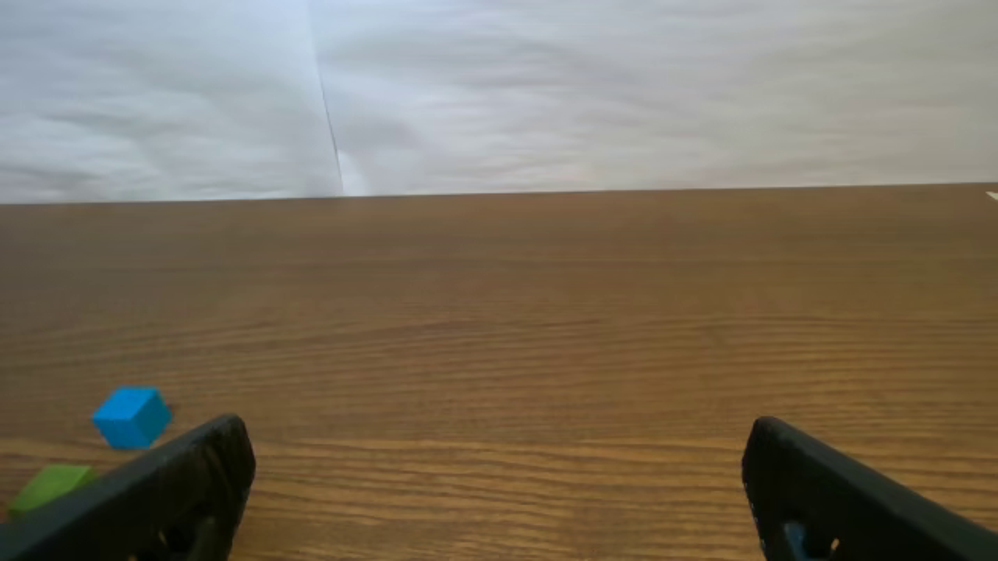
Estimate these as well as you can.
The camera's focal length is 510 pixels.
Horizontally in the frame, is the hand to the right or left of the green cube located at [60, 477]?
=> Right
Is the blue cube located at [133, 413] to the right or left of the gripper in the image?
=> Left
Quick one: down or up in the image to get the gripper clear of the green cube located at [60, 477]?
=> Up
